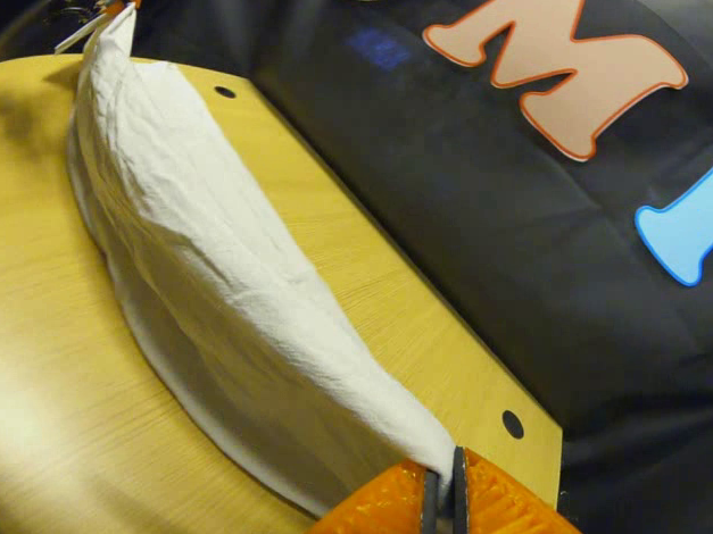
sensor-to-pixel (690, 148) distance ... 14.8 inches
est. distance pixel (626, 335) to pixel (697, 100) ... 20.1 inches
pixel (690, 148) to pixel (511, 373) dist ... 22.9 inches
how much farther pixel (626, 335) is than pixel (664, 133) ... 3.9 inches
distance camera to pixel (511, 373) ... 24.0 inches
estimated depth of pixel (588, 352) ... 20.9 inches
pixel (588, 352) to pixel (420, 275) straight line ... 13.7 inches
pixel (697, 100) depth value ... 13.4 inches
